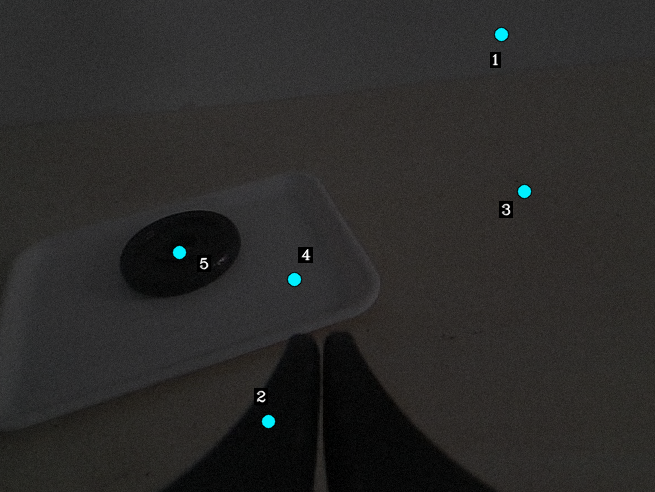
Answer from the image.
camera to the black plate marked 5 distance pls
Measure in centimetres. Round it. Approx. 44 cm.
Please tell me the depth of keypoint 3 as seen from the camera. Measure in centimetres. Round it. Approx. 45 cm.
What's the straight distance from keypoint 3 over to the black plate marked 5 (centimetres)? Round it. Approx. 28 cm.
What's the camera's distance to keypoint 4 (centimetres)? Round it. Approx. 41 cm.
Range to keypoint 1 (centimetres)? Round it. Approx. 60 cm.
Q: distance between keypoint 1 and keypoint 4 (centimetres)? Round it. Approx. 39 cm.
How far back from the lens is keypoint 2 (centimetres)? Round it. Approx. 8 cm.
